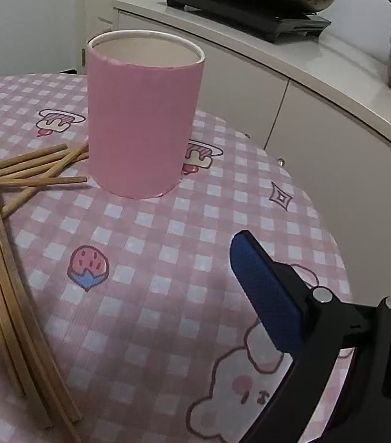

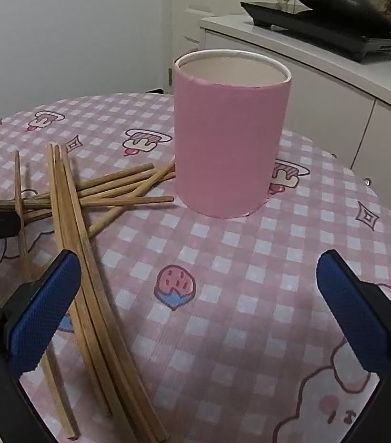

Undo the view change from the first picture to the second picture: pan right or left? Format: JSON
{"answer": "right"}
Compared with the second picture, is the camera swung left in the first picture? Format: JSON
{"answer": "no"}
